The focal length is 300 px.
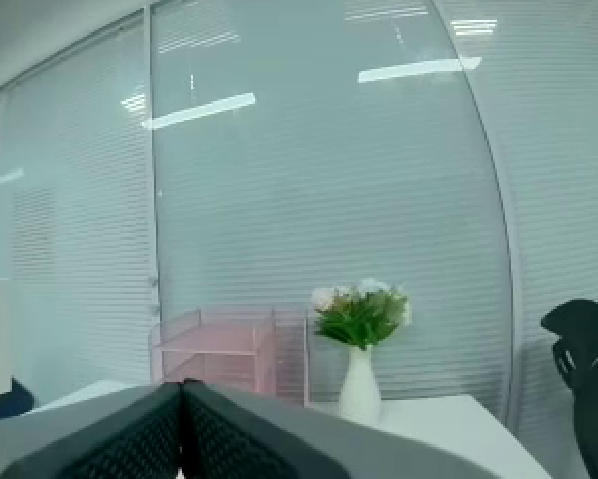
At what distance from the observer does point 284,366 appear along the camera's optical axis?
2.889 feet

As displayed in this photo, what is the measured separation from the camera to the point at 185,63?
100.7cm

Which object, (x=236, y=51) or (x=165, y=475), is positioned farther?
(x=236, y=51)

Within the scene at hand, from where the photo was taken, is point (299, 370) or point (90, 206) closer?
point (299, 370)

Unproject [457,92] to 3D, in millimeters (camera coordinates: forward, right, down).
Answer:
(945, 528, -447)

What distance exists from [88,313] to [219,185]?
70.4 centimetres

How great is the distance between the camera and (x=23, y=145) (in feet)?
3.416

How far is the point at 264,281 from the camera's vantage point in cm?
92.1

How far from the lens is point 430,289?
89.9 centimetres

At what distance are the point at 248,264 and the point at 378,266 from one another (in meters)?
0.374

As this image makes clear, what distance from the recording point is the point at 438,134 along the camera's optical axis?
936 millimetres

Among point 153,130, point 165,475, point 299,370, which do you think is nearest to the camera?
point 165,475

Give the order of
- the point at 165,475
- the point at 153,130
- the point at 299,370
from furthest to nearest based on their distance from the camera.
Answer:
the point at 153,130 > the point at 299,370 > the point at 165,475

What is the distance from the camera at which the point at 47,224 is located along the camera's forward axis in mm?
993

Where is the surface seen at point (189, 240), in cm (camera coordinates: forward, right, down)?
(94.3, -34.7, 0.6)

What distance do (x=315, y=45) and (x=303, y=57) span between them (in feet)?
0.213

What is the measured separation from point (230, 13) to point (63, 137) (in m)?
0.902

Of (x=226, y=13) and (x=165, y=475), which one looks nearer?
(x=165, y=475)

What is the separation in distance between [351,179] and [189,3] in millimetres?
1006

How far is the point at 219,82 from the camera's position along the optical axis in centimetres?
99.0

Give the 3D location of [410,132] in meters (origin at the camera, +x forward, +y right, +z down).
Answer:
(0.940, 0.349, -0.312)

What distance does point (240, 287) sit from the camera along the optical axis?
0.923 meters

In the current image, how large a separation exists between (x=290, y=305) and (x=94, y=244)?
29.80 inches
